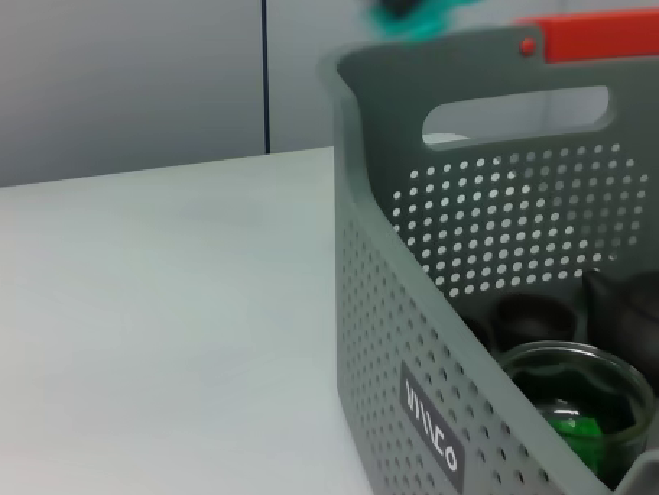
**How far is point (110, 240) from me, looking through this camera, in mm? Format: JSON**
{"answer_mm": 644}

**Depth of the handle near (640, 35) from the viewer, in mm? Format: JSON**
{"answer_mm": 479}

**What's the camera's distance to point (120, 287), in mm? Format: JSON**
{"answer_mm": 592}

